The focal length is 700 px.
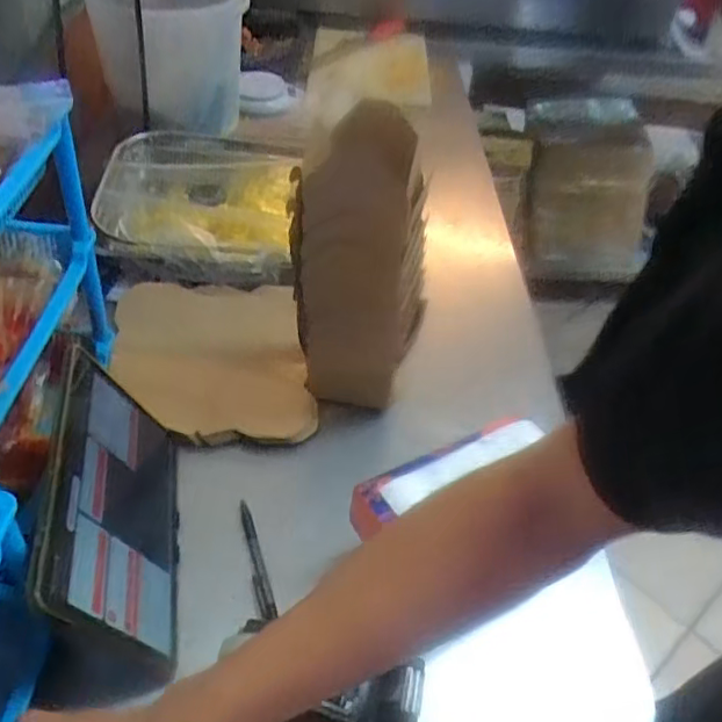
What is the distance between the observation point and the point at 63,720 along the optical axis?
0.379 m

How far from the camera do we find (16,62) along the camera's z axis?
94.8 centimetres

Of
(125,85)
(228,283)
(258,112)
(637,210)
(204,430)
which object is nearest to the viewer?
(204,430)

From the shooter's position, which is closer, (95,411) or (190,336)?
(95,411)

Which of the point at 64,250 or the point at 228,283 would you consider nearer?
the point at 64,250

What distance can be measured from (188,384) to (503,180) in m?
1.407

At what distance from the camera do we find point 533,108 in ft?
7.282

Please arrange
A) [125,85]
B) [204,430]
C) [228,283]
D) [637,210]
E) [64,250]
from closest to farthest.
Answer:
[64,250] < [204,430] < [228,283] < [125,85] < [637,210]

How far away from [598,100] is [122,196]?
1759 mm

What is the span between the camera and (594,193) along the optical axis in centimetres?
212.8

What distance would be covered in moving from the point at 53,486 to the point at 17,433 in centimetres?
25.3

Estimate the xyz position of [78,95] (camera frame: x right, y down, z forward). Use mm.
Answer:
(-461, -433, 1136)

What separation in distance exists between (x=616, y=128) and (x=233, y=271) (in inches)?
65.31

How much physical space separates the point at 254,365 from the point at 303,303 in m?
0.134

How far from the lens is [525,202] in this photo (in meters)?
2.018

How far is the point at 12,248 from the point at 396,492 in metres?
0.439

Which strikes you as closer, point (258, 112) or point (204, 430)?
point (204, 430)

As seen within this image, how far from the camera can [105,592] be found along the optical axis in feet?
1.771

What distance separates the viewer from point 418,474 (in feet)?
2.040

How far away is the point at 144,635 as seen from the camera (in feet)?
1.818

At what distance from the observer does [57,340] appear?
79.4 cm

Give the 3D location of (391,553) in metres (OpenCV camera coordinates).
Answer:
(0.018, 0.110, 0.397)

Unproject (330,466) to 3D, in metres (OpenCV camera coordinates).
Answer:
(-0.034, 0.115, 0.763)
